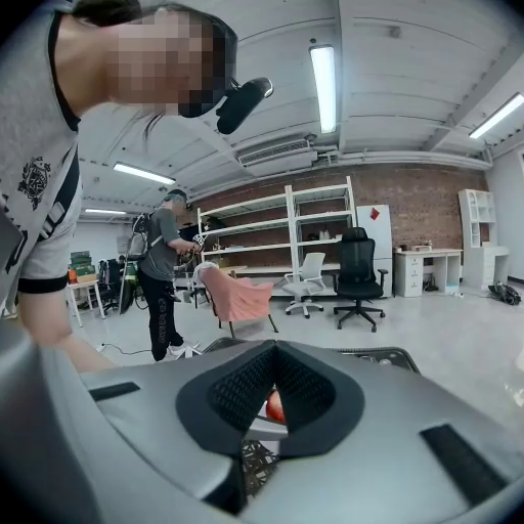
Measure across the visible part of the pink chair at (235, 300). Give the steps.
Real size ~ 55.1 cm
Edges: (213, 303), (270, 296)
Apparent size = sqrt((270 - 213)**2 + (303 - 296)**2) = 57 px
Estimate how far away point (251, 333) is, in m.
1.600
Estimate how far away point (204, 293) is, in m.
2.763
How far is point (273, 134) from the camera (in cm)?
187.0
